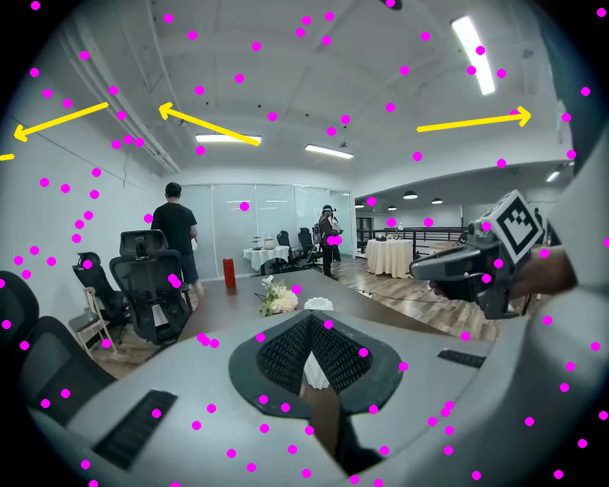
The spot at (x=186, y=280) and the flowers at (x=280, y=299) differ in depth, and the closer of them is the flowers at (x=280, y=299).
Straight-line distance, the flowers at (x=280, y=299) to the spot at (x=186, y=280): 5 feet.
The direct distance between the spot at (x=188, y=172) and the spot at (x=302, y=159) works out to 10 feet.
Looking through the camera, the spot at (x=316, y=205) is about 14 feet away.
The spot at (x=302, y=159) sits 13 feet from the camera.
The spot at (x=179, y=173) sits 9 feet from the camera.
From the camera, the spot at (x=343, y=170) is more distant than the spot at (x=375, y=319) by 13 feet.
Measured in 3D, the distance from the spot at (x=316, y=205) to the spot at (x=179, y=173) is 13 feet.
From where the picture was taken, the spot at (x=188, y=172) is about 9 feet away.
